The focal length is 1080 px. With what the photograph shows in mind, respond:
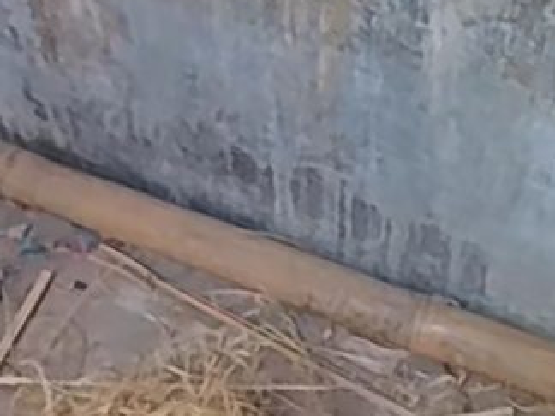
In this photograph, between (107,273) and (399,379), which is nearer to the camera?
(399,379)

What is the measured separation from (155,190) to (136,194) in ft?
0.117

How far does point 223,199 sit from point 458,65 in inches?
16.83

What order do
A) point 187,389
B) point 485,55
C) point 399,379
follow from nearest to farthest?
point 485,55 → point 187,389 → point 399,379

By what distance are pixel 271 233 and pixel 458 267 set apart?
0.790 feet

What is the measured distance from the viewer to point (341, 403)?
1152 millimetres

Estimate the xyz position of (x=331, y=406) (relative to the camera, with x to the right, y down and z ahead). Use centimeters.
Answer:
(5.7, 21.1, 114.4)

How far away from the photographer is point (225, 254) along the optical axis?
130.0 centimetres

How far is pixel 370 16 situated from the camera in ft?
3.259

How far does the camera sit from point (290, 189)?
1230 millimetres

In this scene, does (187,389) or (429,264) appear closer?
(187,389)

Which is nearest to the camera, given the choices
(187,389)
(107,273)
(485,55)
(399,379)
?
(485,55)

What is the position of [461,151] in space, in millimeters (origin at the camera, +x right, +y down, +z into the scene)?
(179, -55, 1042)

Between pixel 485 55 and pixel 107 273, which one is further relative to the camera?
pixel 107 273

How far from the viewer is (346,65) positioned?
105.0 centimetres

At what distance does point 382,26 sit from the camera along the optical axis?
0.995 meters

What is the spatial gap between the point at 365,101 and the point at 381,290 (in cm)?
24.2

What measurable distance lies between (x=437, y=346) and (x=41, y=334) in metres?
0.454

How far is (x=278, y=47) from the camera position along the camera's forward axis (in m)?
1.089

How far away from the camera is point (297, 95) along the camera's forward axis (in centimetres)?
112.0

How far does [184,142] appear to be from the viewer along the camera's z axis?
4.208 ft

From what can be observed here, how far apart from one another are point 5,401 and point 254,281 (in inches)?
12.11

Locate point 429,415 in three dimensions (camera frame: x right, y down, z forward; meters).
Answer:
(0.163, 0.223, 1.152)
